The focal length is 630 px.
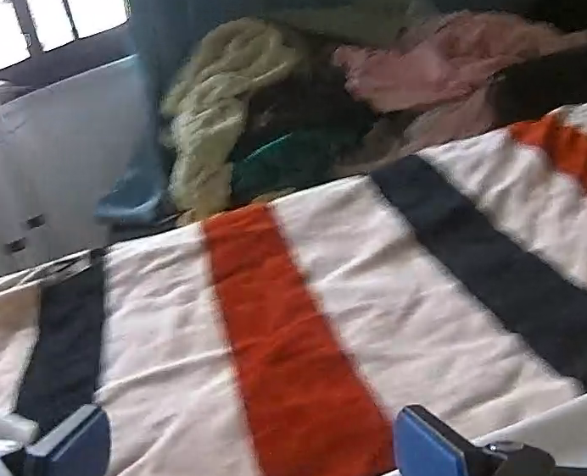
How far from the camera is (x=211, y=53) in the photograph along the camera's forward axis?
159.0cm

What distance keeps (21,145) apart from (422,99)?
1.128 m

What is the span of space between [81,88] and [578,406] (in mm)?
1673

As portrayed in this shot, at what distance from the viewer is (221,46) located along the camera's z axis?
159.2 centimetres

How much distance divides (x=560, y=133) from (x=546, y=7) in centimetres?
142.9

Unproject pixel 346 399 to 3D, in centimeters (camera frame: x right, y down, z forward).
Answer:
(3.6, 10.8, 41.7)

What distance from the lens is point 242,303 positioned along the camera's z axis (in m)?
0.593

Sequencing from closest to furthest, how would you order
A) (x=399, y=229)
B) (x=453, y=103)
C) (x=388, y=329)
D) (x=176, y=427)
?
1. (x=176, y=427)
2. (x=388, y=329)
3. (x=399, y=229)
4. (x=453, y=103)

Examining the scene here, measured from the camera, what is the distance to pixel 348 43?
1.566 meters

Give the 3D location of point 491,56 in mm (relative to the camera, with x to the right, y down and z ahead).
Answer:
(480, -440, 1433)

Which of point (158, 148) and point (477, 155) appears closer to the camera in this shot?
point (477, 155)

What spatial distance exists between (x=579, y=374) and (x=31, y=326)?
555 mm

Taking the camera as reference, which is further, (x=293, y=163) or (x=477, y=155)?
(x=293, y=163)

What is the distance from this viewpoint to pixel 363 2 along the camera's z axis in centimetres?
165.9

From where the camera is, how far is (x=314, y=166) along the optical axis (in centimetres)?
138.0

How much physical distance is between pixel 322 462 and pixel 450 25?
1.432 meters

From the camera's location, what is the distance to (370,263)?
0.605 meters

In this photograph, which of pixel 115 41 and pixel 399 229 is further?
pixel 115 41

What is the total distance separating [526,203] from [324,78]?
0.930 m

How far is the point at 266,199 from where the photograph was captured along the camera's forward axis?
54.69 inches

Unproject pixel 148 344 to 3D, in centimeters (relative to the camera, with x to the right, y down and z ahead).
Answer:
(-13.3, 9.8, 56.9)

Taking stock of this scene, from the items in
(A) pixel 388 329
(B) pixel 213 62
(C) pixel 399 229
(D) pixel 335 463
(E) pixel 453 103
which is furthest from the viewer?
(B) pixel 213 62

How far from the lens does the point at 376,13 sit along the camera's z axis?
160.2cm
